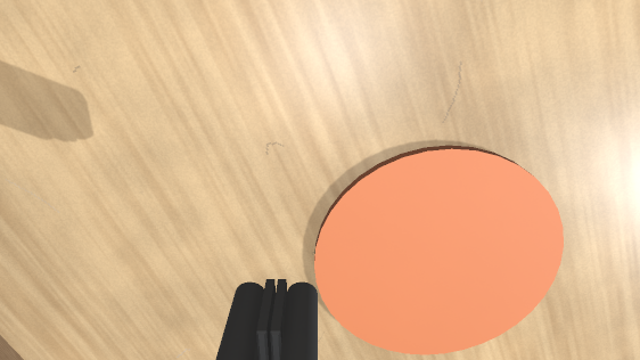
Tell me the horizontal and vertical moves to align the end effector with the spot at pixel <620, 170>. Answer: right: 12.4 cm; up: 1.3 cm
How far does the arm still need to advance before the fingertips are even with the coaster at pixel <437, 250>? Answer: 5.7 cm
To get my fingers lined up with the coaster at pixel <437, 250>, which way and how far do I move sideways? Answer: right: 5.9 cm
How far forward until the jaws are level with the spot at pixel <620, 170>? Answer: 6.0 cm
